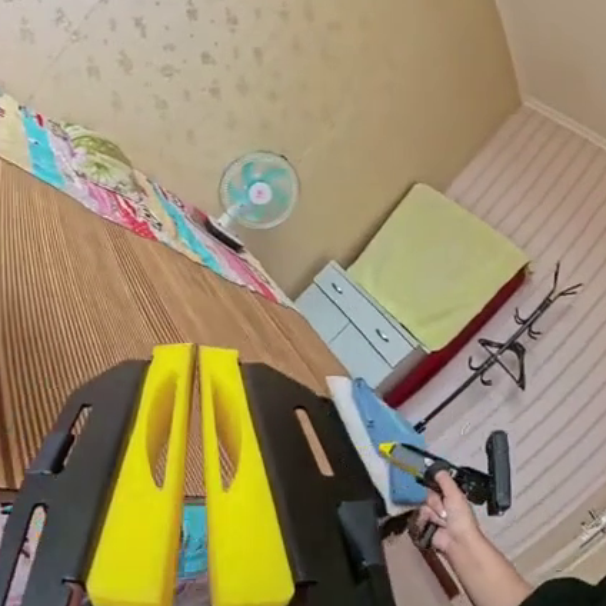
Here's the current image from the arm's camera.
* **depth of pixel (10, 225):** 0.75 m
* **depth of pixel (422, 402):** 3.58 m
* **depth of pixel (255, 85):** 2.39 m
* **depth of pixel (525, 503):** 2.97 m
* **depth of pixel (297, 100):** 2.62 m
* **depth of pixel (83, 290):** 0.79 m
